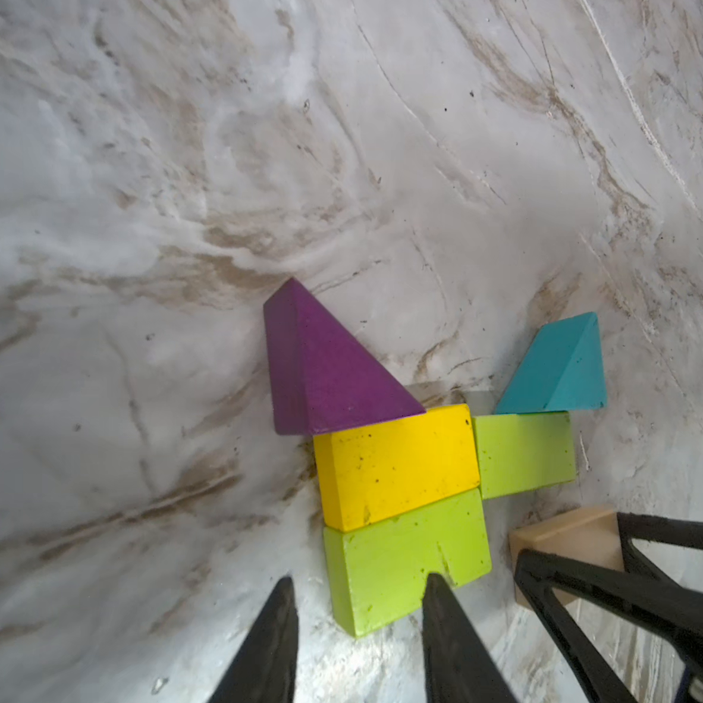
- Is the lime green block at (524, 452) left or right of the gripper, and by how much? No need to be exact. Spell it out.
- right seven centimetres
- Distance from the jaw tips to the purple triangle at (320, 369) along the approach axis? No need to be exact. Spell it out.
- four centimetres
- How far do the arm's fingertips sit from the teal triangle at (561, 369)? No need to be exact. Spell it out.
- twelve centimetres
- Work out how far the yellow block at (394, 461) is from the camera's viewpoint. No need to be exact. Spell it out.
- thirteen centimetres
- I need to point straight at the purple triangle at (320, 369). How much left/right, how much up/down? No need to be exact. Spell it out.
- left one centimetre, up four centimetres
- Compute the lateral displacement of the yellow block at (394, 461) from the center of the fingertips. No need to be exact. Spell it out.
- right one centimetre
